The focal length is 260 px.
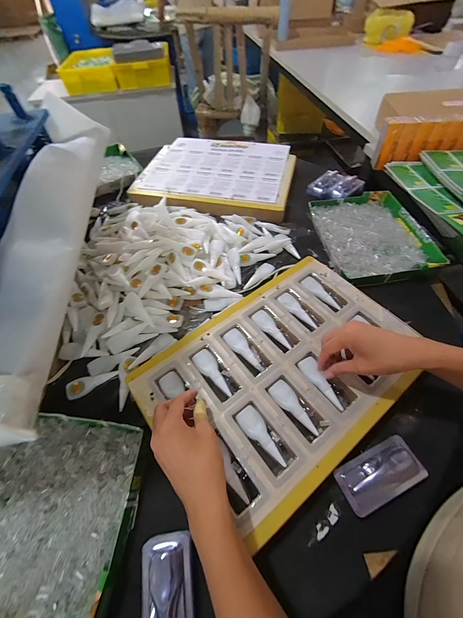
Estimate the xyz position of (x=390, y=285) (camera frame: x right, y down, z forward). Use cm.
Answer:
(32.5, -4.9, 52.9)

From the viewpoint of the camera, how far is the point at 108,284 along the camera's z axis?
0.51 meters

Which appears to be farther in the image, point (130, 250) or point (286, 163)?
point (286, 163)

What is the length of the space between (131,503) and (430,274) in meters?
0.64

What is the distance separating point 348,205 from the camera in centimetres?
64.7

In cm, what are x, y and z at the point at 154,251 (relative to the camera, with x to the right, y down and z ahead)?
(-15.5, -11.6, 52.0)

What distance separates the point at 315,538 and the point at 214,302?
14.78 inches

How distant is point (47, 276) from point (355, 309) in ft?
1.60

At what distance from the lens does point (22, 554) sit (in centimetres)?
30.5

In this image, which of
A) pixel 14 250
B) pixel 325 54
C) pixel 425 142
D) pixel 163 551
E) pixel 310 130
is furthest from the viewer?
pixel 310 130

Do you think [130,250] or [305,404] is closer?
[305,404]

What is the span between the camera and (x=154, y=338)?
1.520 feet

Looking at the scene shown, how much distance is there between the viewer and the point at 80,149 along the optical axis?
20.71 inches

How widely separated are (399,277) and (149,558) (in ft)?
1.96

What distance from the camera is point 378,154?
2.412 ft

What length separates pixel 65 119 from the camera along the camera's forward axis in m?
0.55

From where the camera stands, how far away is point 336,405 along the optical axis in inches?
14.54

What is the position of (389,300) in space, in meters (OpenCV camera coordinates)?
(0.316, -0.017, 0.517)

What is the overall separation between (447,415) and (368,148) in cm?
83.9

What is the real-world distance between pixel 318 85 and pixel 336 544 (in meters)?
1.76

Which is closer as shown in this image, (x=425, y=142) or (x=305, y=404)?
(x=305, y=404)

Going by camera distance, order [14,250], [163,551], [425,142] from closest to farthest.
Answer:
[163,551], [14,250], [425,142]

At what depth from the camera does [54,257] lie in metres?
0.38
